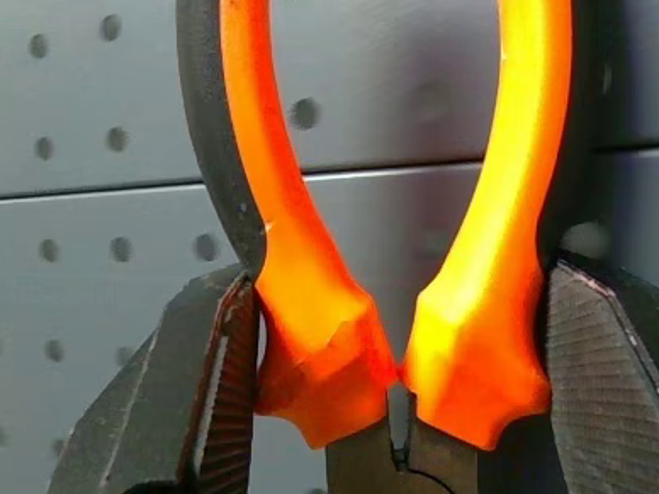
From the viewpoint of this shot, is the pliers near (469, 314) under 20 cm away? Reply YES or NO.
Answer:
YES
Give the depth of the point at (581, 308) relative to the camera. [cm]
Answer:
approx. 8.2 cm
What's the spatial distance between the point at (556, 72) and the pliers near (469, 314) (cm)?
Answer:
approx. 3.3 cm
Identify the one closer to the camera: the point at (415, 348) or the point at (55, 24).
Answer:
the point at (415, 348)
From where this photo was taken, how far away is the point at (87, 150) (cm)?
Answer:
approx. 15.5 cm
